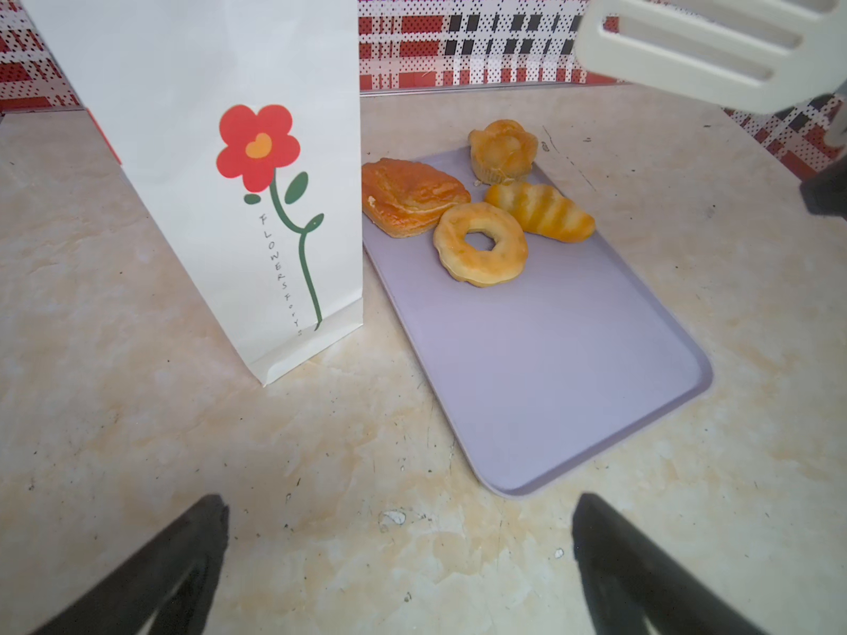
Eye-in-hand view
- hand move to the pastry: right: 1.8 cm; up: 2.2 cm; forward: 33.9 cm
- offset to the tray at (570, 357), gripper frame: right: 17.1 cm; down: 10.5 cm; forward: 23.1 cm
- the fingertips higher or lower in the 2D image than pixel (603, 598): higher
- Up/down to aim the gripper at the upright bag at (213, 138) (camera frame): up
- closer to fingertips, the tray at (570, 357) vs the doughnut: the tray
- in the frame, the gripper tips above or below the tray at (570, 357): below
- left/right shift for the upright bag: left: 7.5 cm
